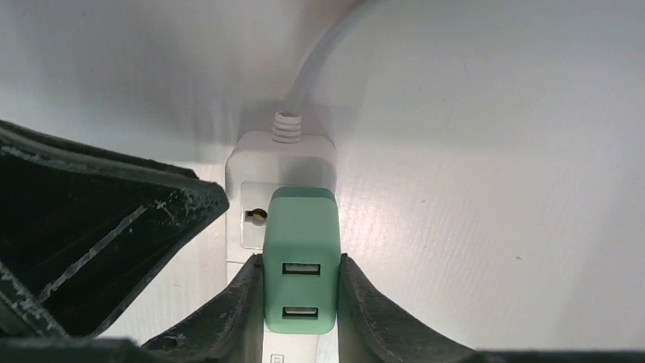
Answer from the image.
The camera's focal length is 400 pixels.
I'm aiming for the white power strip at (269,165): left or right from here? left
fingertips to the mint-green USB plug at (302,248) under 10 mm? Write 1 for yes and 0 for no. 0
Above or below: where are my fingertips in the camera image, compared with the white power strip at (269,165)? below
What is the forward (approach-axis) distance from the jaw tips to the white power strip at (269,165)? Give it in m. 0.042 m
